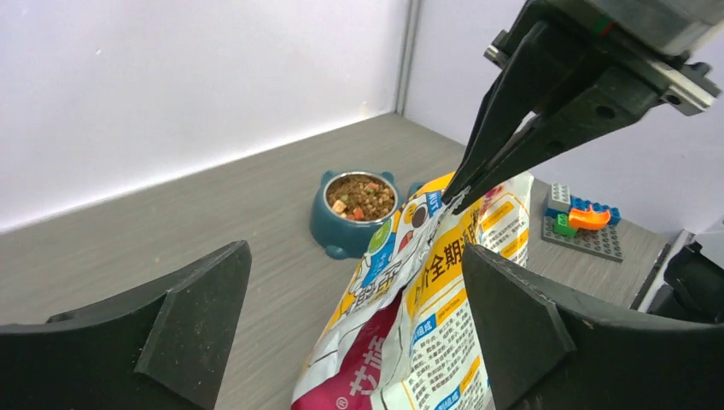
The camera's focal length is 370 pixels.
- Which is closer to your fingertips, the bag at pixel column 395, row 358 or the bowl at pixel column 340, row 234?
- the bag
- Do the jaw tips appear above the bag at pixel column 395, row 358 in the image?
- yes
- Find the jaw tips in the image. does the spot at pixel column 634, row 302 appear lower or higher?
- lower
